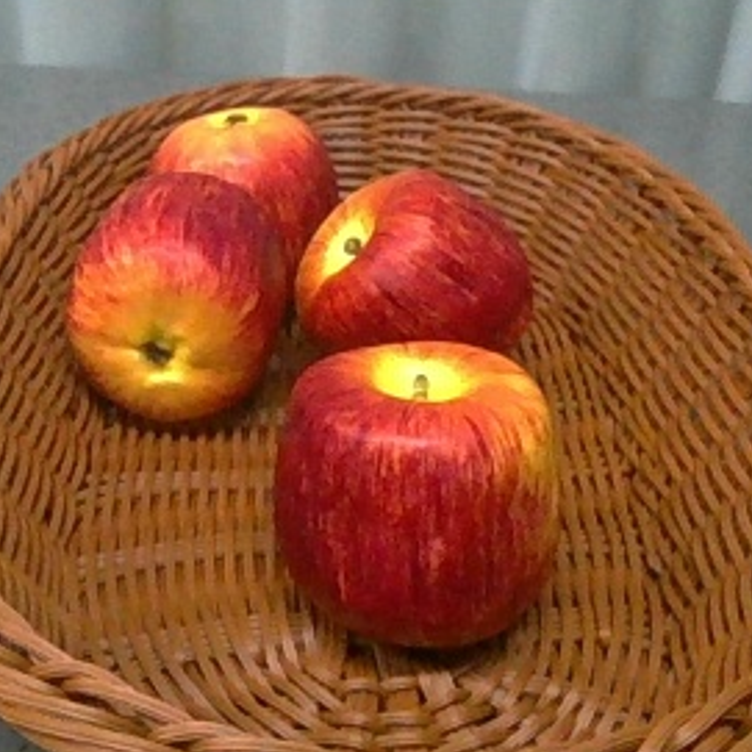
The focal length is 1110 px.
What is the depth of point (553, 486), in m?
0.24
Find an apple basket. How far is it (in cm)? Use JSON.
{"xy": [109, 600], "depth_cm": 27.4}
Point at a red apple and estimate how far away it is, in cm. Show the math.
Position in the image: (184, 276)
Edge pixels: (138, 415), (217, 178)
Size in the image = √((217 - 138)² + (415 - 178)²) = 250 px
Actual size ≈ 7.4 cm
Distance = focal length × actual size / size in the image = 1110 × 7.4 / 250 = 32.9 cm
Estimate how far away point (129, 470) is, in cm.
32.1
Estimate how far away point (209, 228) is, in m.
0.32
